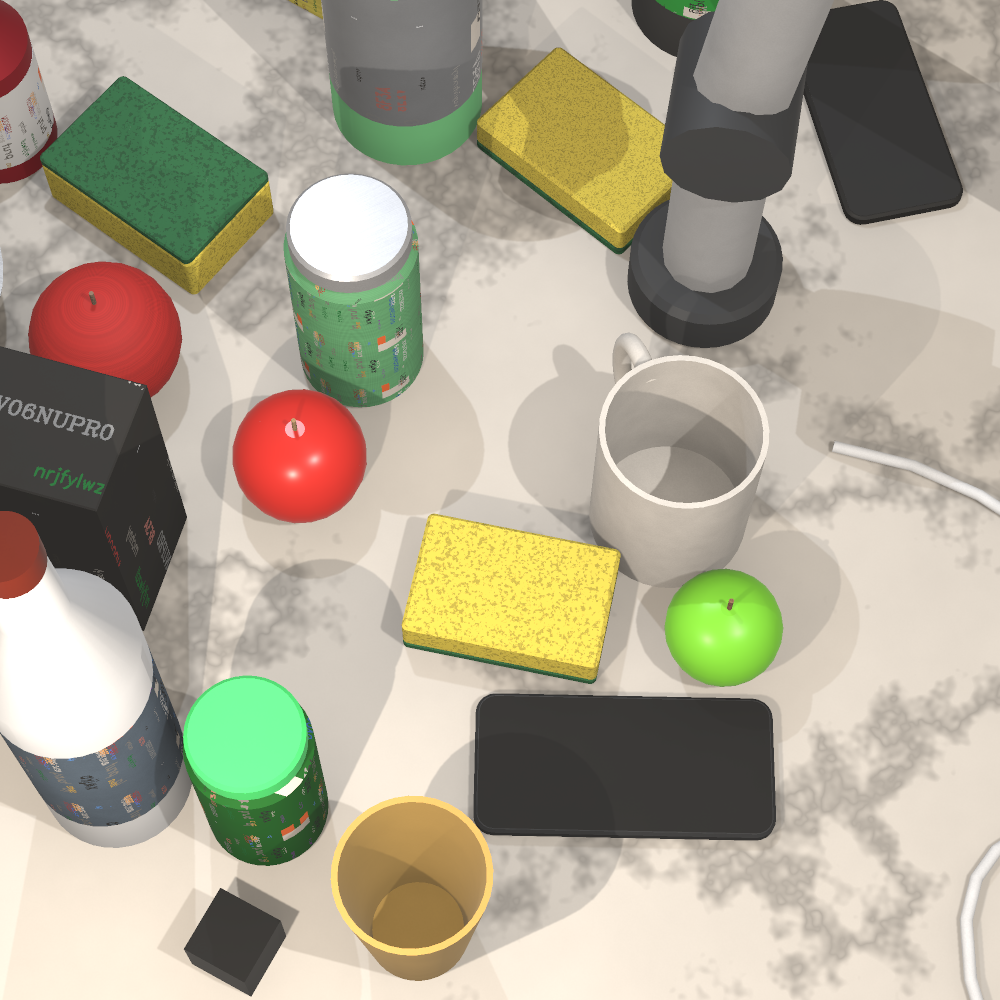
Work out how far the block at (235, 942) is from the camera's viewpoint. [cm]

Approx. 104.2 cm

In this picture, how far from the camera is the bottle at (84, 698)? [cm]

Approx. 91.8 cm

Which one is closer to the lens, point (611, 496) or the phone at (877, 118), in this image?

Point (611, 496)

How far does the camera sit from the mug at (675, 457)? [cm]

Approx. 118.2 cm

